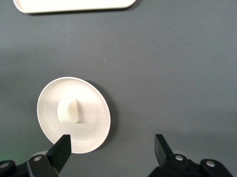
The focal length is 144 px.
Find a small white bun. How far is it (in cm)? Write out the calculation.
Position in the image: (68, 110)
Endpoints: (67, 98), (67, 123)
Size in pixels = 123 - 98 = 25 px
Real size ~ 5.8 cm
Distance = focal length * real size / size in pixels = 144 * 5.8 / 25 = 33.4 cm
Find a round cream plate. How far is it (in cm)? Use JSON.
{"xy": [91, 125], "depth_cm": 36.8}
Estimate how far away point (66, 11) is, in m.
0.34
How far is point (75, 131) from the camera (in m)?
0.38
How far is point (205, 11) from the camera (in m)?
0.28
